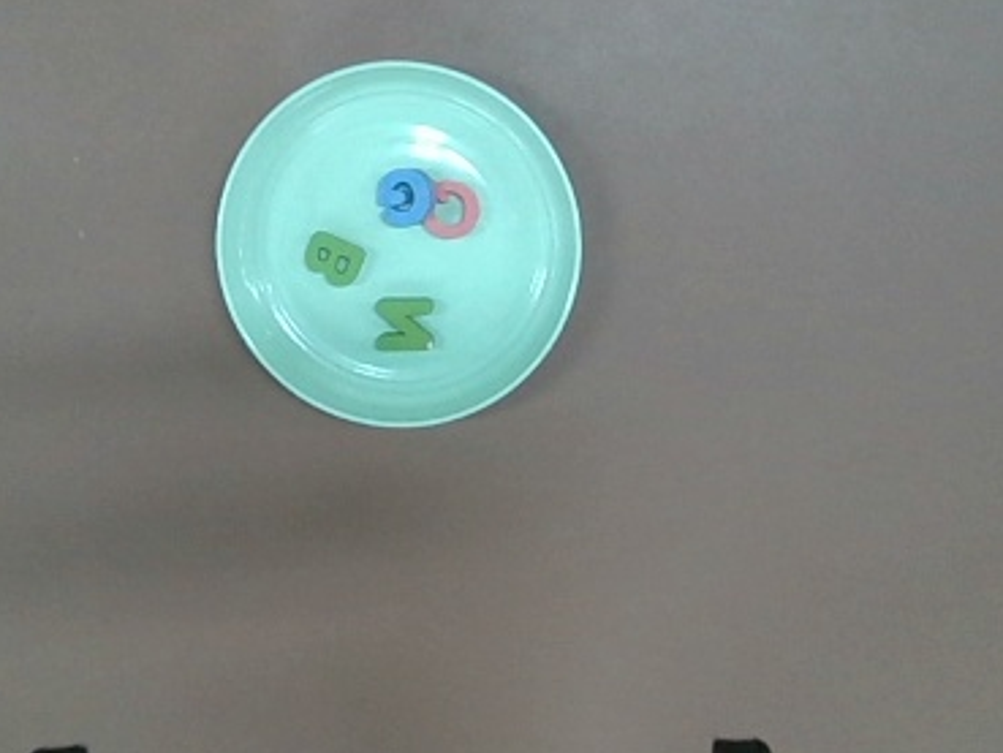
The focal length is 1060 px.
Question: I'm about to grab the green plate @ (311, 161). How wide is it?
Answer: 19.9 centimetres

